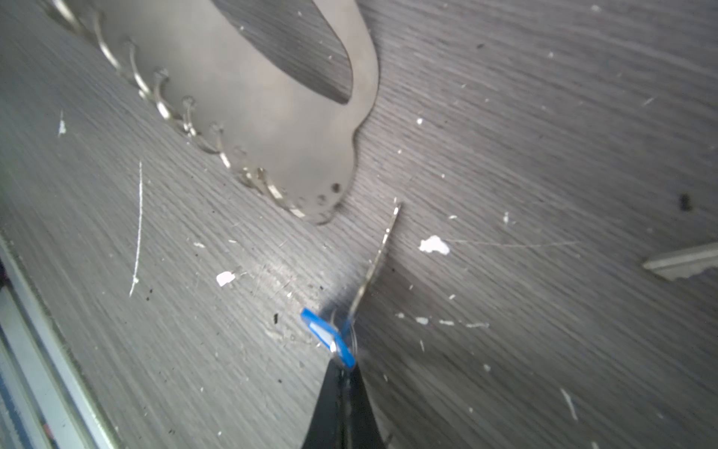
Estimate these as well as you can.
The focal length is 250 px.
- measured depth of the point at column 156, row 213: 15.3 cm
- measured distance the point at column 463, row 329 to the point at column 156, row 213: 17.5 cm
- estimated depth of the point at column 403, row 394: 10.1 cm
- the point at column 74, row 250 → the point at column 403, row 394 length: 23.0 cm
- the point at column 106, row 248 z-depth: 16.5 cm
- dist the point at column 106, row 248 to the point at column 532, row 324: 23.7 cm
